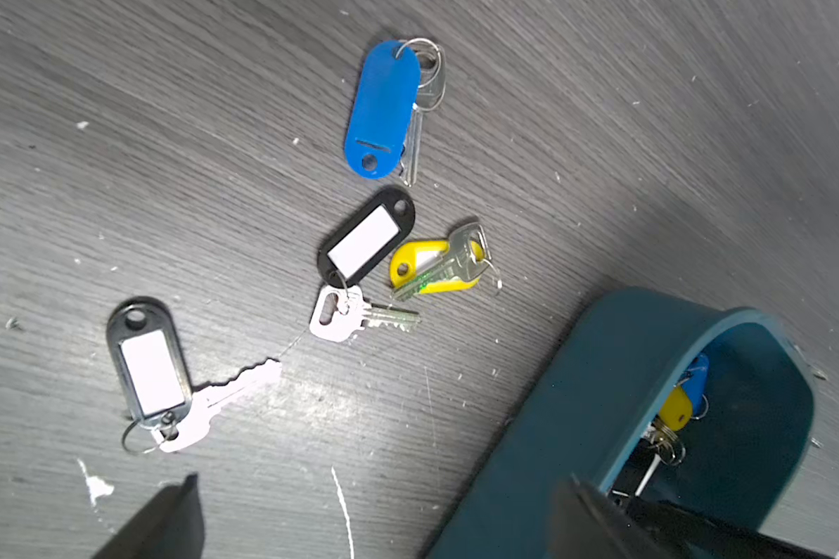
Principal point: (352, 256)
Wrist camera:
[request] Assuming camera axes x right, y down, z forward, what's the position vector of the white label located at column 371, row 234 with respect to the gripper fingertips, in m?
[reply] 0.003, -0.056, 0.101
